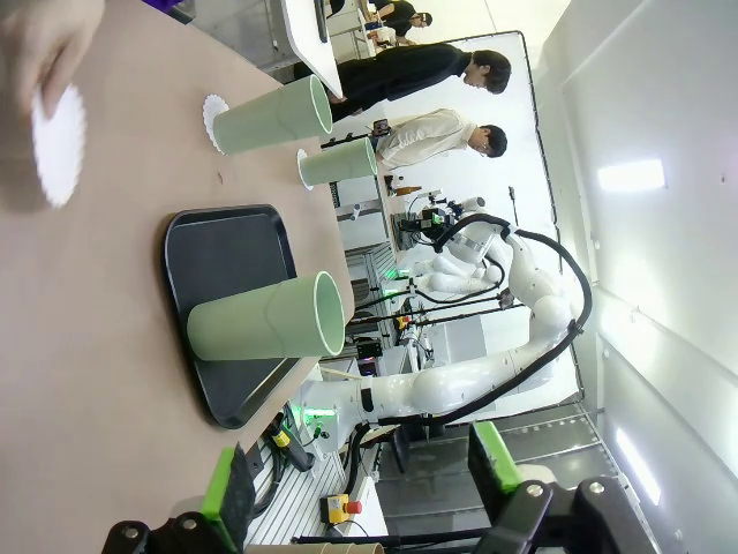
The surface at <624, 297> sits 306.1 cm from the camera.
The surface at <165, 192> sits 42.3 cm from the camera.
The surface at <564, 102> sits 339.7 cm from the camera.
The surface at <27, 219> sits 23.5 cm from the camera.
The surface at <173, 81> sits 44.6 cm from the camera.
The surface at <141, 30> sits 37.7 cm from the camera.
